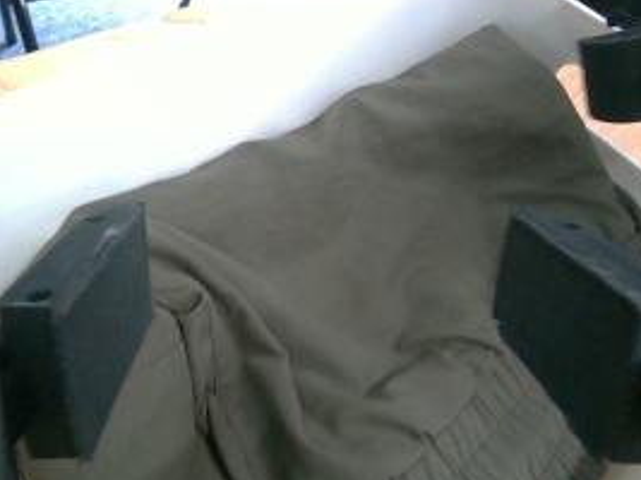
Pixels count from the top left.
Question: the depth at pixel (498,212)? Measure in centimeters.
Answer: Roughly 24.1 centimeters.

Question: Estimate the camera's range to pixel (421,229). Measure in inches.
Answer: Roughly 9.3 inches.

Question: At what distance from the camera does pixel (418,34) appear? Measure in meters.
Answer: Roughly 0.254 meters.

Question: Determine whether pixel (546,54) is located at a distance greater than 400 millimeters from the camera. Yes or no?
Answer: No.

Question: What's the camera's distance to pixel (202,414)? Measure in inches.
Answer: Roughly 6.0 inches.

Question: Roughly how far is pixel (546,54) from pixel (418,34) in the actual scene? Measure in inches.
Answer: Roughly 2.4 inches.

